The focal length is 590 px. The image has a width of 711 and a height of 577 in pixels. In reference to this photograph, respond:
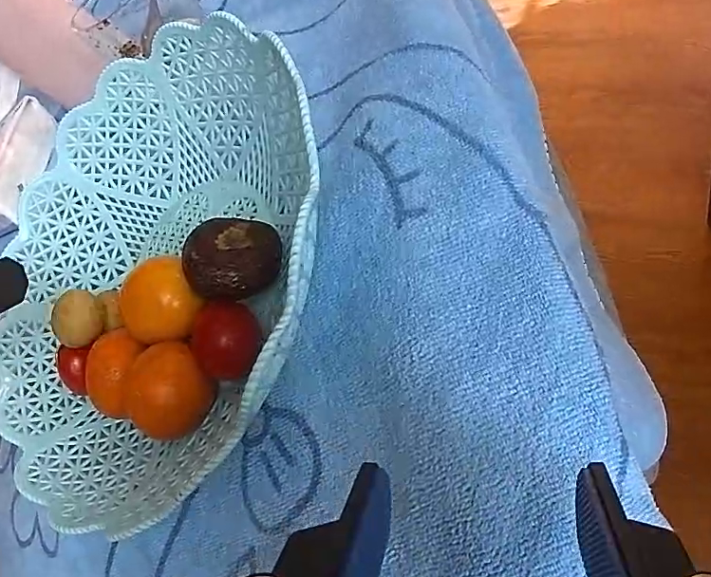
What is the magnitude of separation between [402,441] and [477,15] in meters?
0.20

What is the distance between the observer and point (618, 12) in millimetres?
1096

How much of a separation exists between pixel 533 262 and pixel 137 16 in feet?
0.88

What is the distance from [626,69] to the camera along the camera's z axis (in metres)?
1.01

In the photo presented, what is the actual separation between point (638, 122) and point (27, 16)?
3.179 feet

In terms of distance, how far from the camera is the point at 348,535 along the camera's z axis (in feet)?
0.31

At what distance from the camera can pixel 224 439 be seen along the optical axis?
175 mm

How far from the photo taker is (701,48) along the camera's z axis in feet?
3.14

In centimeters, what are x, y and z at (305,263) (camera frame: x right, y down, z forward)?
(-1.5, -0.7, 16.9)

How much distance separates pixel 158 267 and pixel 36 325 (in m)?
0.11

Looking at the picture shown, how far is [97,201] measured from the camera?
29.1 cm

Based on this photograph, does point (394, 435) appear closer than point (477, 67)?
Yes

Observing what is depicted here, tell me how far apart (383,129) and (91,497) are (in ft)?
0.61

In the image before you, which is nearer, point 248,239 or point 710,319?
point 248,239

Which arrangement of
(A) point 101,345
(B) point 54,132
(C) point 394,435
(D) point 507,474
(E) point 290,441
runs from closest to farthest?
(D) point 507,474 → (C) point 394,435 → (E) point 290,441 → (A) point 101,345 → (B) point 54,132

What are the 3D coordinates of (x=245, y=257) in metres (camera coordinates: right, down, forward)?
(-0.040, -0.011, 0.210)

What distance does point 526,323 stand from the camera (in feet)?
0.52

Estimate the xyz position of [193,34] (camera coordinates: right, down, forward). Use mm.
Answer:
(-75, -110, 234)

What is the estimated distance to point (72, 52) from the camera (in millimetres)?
364

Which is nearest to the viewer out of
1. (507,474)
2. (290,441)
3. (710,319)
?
(507,474)

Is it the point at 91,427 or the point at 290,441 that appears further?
the point at 91,427

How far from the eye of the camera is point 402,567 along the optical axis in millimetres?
162
